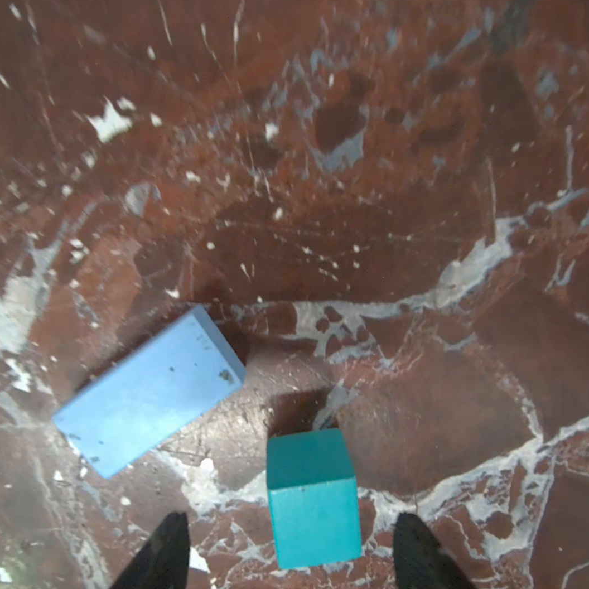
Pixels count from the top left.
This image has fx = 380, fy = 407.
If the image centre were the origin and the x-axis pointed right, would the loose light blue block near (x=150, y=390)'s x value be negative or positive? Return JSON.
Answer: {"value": "negative"}
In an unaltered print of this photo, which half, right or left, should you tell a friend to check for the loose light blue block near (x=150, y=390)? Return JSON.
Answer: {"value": "left"}
